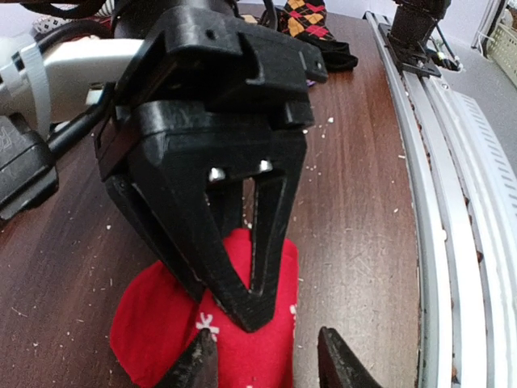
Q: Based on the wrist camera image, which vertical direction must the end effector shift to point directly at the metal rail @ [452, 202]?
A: up
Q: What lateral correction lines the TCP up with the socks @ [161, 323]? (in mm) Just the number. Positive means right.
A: -50
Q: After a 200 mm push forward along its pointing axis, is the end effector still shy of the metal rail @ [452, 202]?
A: no
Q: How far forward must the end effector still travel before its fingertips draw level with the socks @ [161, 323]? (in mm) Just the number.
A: 14
